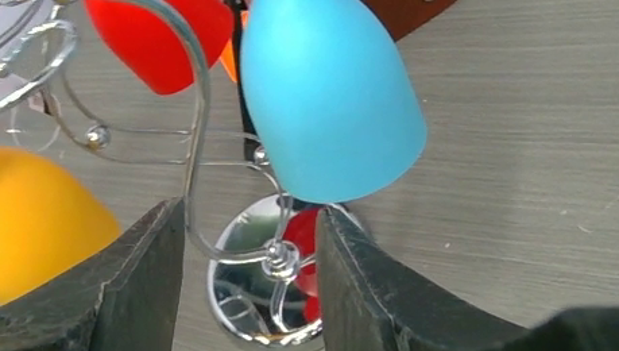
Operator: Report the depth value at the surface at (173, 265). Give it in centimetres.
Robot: 12.7
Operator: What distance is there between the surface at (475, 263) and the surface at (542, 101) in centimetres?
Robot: 16.2
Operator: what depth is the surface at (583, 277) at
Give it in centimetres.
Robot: 42.2
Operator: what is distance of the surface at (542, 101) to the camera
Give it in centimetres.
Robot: 51.6
